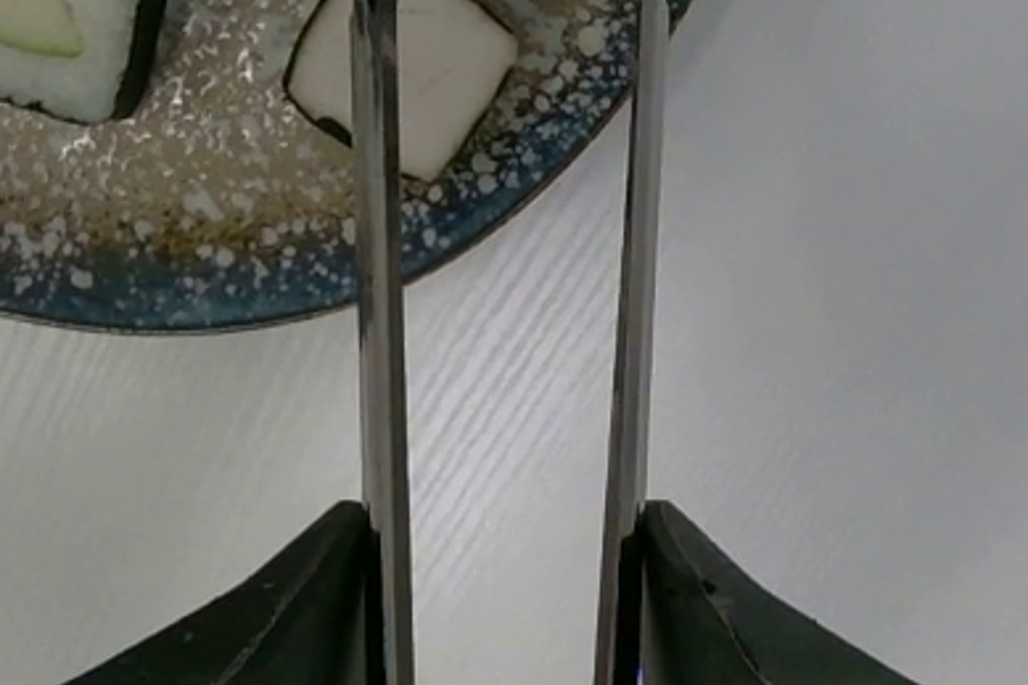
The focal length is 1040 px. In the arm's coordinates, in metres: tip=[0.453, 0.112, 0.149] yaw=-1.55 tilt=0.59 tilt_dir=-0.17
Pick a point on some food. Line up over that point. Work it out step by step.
Food: at (43, 9)
Going straight down, the gripper lands at: (448, 318)
Gap right in the image ≈ -0.084 m
Gap up in the image ≈ 0.074 m
Image right, in the arm's axes = (cos(yaw), sin(yaw)) = (cos(-1.55), sin(-1.55)) = (0.021, -1.000)
Image up, in the arm's axes = (-sin(yaw), cos(yaw)) = (1.000, 0.021)
Move = gap right × image right + gap up × image up = -0.084 × (0.021, -1.000) + 0.074 × (1.000, 0.021) = (0.072, 0.086) m
Goal = tip + move = (0.453, 0.112) + (0.072, 0.086) = (0.525, 0.198) m
Length of the move = √(0.072² + 0.086²) = 0.112 m
Lined up before moving (within 0.02 m)? 0.112 ≥ 0.02, so no
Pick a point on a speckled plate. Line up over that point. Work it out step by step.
Speckled plate: at (191, 215)
Going straight down, the gripper lands at: (448, 318)
Gap right in the image ≈ -0.061 m
Gap up in the image ≈ 0.028 m
Image right, in the arm's axes = (cos(yaw), sin(yaw)) = (cos(-1.55), sin(-1.55)) = (0.021, -1.000)
Image up, in the arm's axes = (-sin(yaw), cos(yaw)) = (1.000, 0.021)
Move = gap right × image right + gap up × image up = -0.061 × (0.021, -1.000) + 0.028 × (1.000, 0.021) = (0.027, 0.062) m
Goal = tip + move = (0.453, 0.112) + (0.027, 0.062) = (0.480, 0.174) m
Length of the move = √(0.027² + 0.062²) = 0.068 m
Lined up before moving (within 0.02 m)? 0.068 ≥ 0.02, so no
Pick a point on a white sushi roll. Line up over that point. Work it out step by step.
White sushi roll: at (455, 48)
Going straight down, the gripper lands at: (448, 318)
Gap right in the image ≈ 0.000 m
Gap up in the image ≈ 0.066 m
Image right, in the arm's axes = (cos(yaw), sin(yaw)) = (cos(-1.55), sin(-1.55)) = (0.021, -1.000)
Image up, in the arm's axes = (-sin(yaw), cos(yaw)) = (1.000, 0.021)
Move = gap right × image right + gap up × image up = 0.000 × (0.021, -1.000) + 0.066 × (1.000, 0.021) = (0.066, 0.001) m
Goal = tip + move = (0.453, 0.112) + (0.066, 0.001) = (0.519, 0.113) m
Length of the move = √(0.066² + 0.001²) = 0.066 m
Lined up before moving (within 0.02 m)? 0.066 ≥ 0.02, so no
